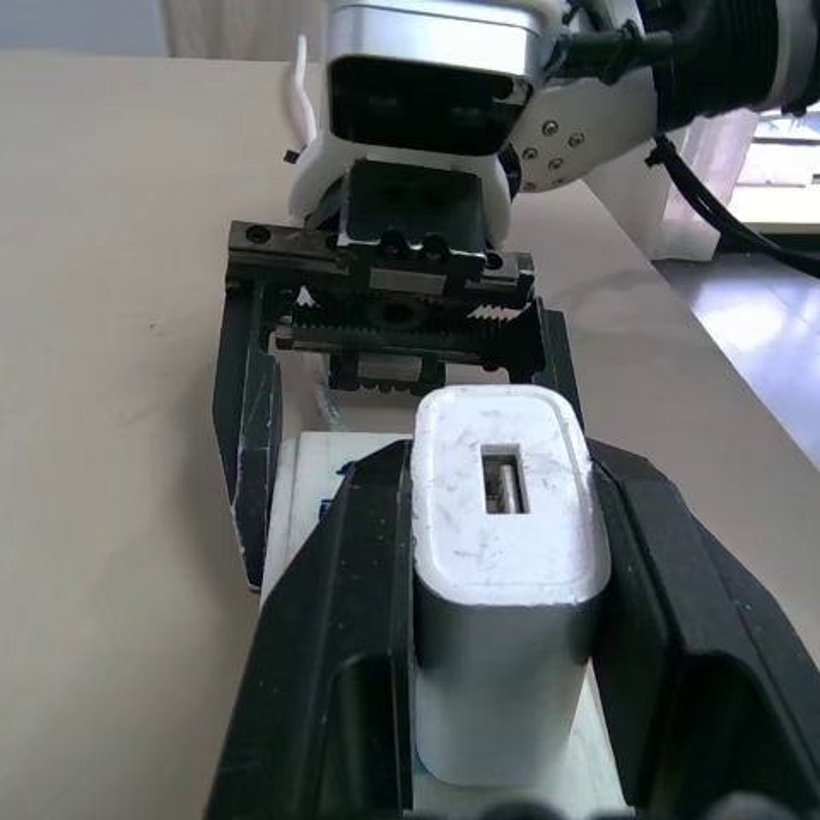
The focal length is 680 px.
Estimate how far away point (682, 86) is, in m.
0.227
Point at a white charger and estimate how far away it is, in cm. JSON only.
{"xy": [494, 583], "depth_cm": 7.3}
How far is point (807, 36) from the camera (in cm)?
21.6
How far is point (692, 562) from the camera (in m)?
0.069
